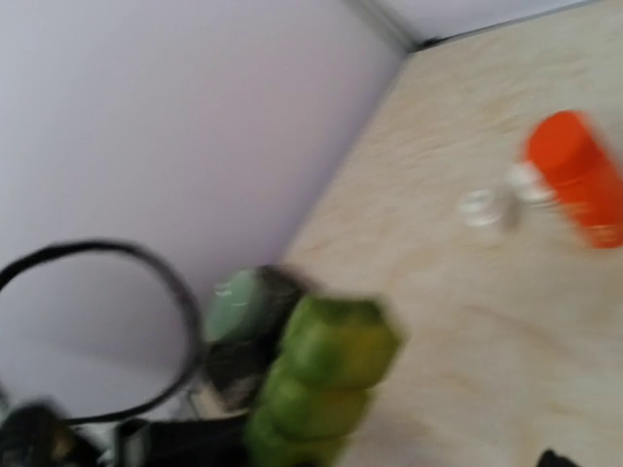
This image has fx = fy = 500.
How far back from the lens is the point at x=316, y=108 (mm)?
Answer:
855 mm
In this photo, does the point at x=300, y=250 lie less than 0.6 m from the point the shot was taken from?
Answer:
no
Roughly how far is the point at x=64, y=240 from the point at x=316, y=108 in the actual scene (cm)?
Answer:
47.1 cm
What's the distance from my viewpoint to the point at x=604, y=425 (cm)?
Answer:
28.2 cm
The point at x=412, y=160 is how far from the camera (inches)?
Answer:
26.1 in
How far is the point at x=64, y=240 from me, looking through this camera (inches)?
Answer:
27.9 in
